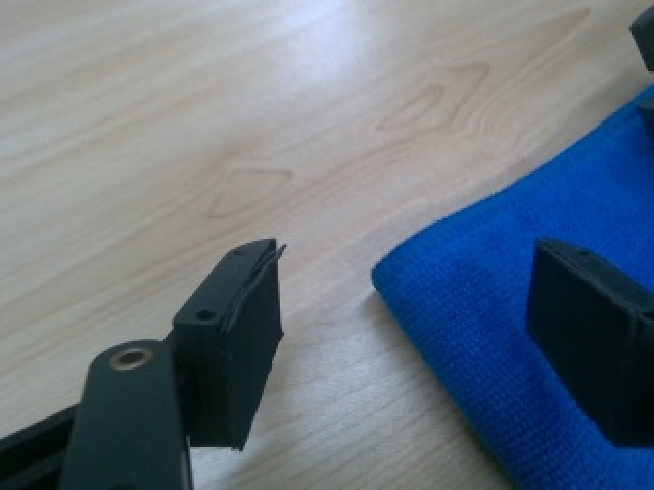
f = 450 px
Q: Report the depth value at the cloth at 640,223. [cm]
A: About 12.5 centimetres
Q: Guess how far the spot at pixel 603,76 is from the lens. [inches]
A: About 7.2 inches
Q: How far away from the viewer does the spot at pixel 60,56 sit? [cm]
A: About 18.1 centimetres
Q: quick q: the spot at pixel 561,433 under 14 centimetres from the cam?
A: Yes
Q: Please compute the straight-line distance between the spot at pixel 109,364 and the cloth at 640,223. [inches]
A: About 5.5 inches
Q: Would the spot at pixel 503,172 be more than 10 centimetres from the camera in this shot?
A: Yes
